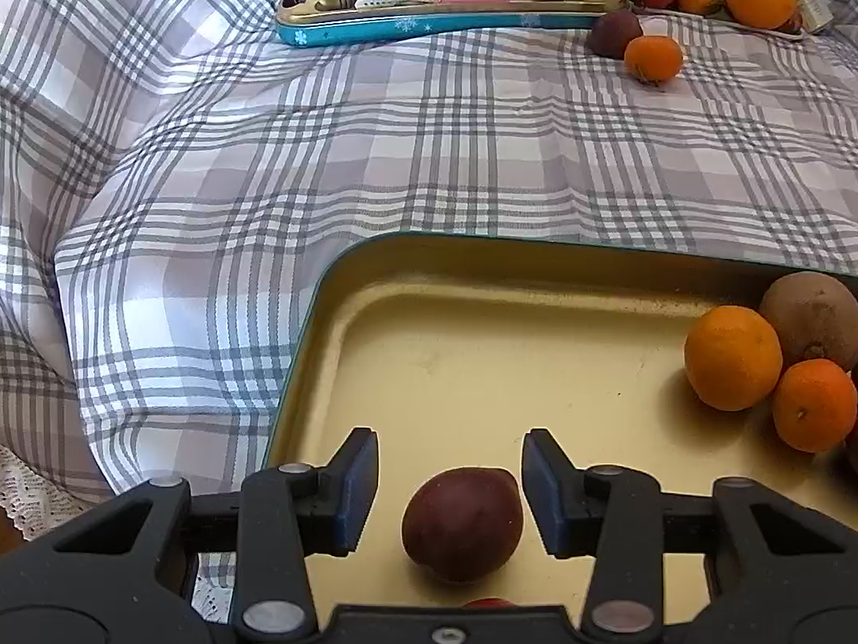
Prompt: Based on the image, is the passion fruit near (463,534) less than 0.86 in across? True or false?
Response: False

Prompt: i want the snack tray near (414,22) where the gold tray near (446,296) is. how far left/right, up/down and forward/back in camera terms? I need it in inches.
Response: Right: 1.1 in; down: 8.7 in; back: 6.2 in

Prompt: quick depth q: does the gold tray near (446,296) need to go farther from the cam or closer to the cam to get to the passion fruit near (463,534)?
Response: Closer

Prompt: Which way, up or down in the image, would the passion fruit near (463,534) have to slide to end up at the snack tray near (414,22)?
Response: Up

